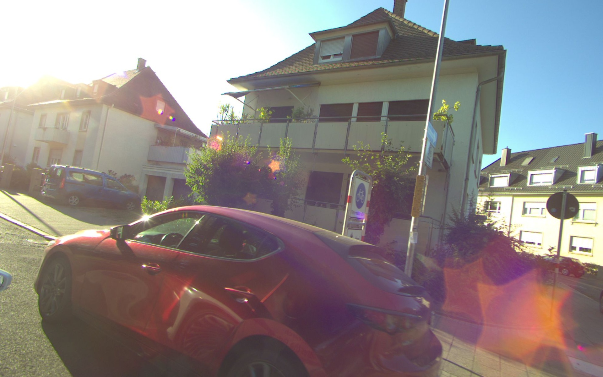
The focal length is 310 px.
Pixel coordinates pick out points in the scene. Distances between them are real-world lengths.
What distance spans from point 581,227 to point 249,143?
111 ft

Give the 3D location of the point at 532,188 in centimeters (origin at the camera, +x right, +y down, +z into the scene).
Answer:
(2509, -89, 3386)

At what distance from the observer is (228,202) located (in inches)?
415

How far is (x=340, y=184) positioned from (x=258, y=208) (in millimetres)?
3346

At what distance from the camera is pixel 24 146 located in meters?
34.9

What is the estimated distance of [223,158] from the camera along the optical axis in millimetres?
9960

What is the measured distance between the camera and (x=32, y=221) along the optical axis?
9995 millimetres

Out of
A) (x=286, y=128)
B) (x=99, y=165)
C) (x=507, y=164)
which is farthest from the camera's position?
(x=507, y=164)

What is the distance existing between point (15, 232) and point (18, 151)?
36.0m

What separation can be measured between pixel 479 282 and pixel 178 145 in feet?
91.7

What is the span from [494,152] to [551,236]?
1911cm

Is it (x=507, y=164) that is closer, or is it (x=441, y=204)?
(x=441, y=204)

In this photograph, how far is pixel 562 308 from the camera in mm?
8731

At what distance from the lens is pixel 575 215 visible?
6816 millimetres

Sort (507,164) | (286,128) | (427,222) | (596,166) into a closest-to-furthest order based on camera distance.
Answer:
1. (427,222)
2. (286,128)
3. (596,166)
4. (507,164)

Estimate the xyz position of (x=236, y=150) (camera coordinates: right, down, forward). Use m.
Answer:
(-2.17, -1.46, 10.19)

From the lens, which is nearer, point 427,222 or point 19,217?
point 427,222

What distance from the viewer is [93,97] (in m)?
25.5

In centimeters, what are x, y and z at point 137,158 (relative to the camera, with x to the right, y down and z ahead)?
(-1381, -307, 2580)

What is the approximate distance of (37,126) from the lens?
29245 mm

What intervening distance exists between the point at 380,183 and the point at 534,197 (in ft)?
114

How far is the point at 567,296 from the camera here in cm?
1161

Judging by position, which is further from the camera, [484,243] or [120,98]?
[120,98]
